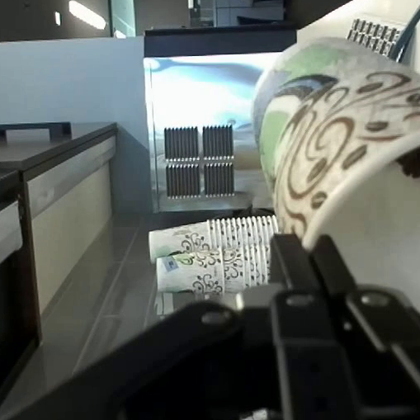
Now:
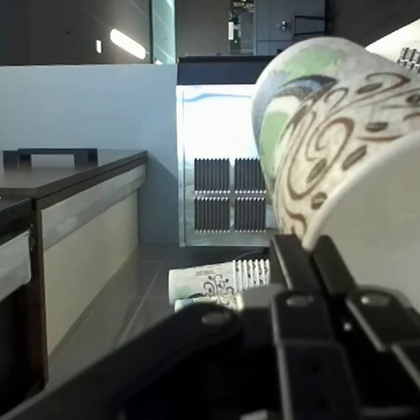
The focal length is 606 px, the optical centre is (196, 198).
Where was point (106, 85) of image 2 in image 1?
[73, 59]
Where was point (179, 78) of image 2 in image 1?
[146, 51]
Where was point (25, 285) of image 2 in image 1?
[17, 251]
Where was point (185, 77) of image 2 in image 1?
[151, 50]
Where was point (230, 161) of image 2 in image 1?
[198, 129]
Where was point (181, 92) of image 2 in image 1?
[148, 64]
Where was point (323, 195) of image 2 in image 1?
moved
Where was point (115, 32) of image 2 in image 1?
[73, 3]
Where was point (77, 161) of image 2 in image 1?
[52, 135]
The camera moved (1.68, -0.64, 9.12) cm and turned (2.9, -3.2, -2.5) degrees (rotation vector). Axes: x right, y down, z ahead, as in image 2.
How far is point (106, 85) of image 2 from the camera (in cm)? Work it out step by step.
In image 1: (73, 59)
Lens distortion: small
Corrected for the turn = (73, 59) rotated by (-2.9, 3.2, 2.5) degrees = (114, 88)
Parallax in x = 114 - 106 = 8 px, too small to triangulate
Estimated depth: about 226.2 cm
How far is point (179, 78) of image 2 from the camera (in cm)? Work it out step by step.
In image 1: (146, 51)
Lens distortion: small
Corrected for the turn = (146, 51) rotated by (-2.9, 3.2, 2.5) degrees = (186, 82)
Parallax in x = 186 - 179 = 7 px, too small to triangulate
Estimated depth: about 181.6 cm
